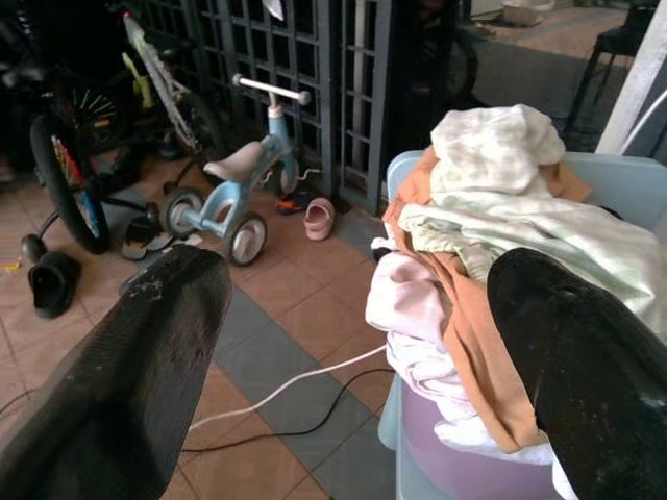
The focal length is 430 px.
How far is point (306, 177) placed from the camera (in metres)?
1.507

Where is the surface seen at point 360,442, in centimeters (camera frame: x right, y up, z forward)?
(4.3, -41.5, 90.1)

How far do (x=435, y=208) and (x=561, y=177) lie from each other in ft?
0.775

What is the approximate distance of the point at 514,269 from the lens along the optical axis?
9.5 cm

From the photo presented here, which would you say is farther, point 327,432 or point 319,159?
point 319,159

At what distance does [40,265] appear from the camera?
115.6 centimetres

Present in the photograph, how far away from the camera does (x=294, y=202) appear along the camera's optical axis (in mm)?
1437

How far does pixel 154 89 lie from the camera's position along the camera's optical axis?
1728 mm

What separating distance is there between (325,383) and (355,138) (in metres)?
0.754

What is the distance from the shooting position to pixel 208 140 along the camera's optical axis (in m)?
1.427

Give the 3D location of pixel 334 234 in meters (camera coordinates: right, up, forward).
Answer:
(-0.019, 0.049, 1.360)

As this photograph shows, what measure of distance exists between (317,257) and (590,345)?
48.01 inches

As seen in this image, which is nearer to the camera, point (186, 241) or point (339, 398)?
point (339, 398)

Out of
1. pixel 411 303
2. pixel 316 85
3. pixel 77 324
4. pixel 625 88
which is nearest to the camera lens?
pixel 411 303

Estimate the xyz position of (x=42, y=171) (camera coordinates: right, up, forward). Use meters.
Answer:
(-0.764, 0.202, 1.059)

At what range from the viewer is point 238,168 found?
1240 mm

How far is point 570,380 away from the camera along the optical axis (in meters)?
0.072

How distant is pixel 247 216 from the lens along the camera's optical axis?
120.5 centimetres

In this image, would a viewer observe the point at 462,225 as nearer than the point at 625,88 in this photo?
Yes

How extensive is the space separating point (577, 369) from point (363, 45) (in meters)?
1.242

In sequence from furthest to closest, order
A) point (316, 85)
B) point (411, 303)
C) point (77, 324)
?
point (316, 85) > point (77, 324) > point (411, 303)

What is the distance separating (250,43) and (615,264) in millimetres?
1456

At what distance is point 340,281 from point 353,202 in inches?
13.76
